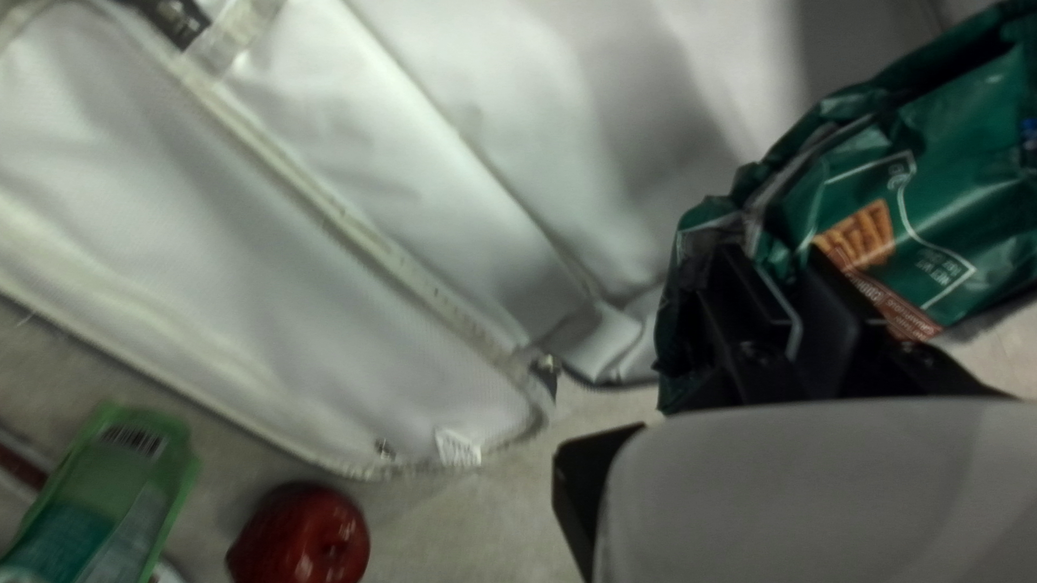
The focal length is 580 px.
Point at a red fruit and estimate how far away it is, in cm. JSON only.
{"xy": [304, 541], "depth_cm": 34.3}
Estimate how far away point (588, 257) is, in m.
0.258
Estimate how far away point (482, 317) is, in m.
0.248
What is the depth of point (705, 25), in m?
0.216
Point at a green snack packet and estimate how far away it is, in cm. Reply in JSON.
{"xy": [894, 181], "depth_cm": 13.8}
